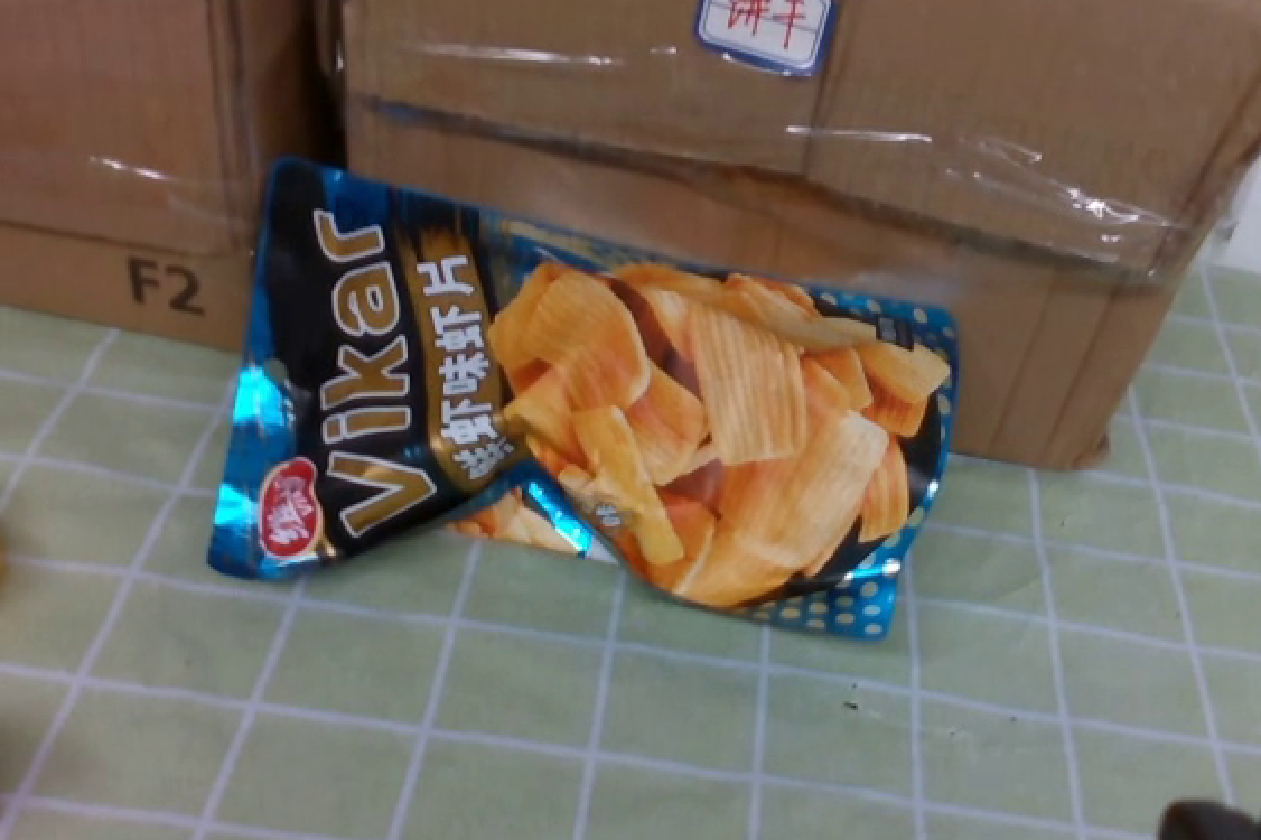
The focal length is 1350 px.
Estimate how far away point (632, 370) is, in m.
0.407
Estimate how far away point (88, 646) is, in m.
0.392
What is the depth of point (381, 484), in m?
0.402
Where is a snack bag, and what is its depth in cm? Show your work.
Position in the image: (489, 372)
Endpoints: (245, 365), (938, 480)
Size in the image = √((938 − 245)² + (480 − 365)²) = 702 px
Real size ≈ 21.8 cm
Distance = focal length × real size / size in the image = 1350 × 21.8 / 702 = 41.9 cm
